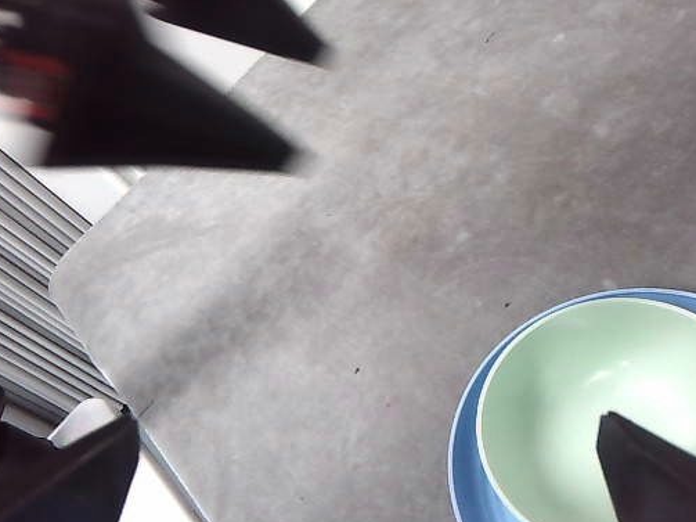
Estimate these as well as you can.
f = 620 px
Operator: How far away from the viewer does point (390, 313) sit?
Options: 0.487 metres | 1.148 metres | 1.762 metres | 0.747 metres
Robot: 0.487 metres
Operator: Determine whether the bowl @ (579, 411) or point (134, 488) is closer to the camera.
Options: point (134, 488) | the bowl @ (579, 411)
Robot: the bowl @ (579, 411)
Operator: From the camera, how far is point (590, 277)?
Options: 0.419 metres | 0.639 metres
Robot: 0.419 metres
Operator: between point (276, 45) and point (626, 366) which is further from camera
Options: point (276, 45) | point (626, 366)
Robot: point (626, 366)
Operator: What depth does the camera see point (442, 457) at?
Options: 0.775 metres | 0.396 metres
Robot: 0.396 metres
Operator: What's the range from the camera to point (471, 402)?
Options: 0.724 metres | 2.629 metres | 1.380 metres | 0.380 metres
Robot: 0.380 metres
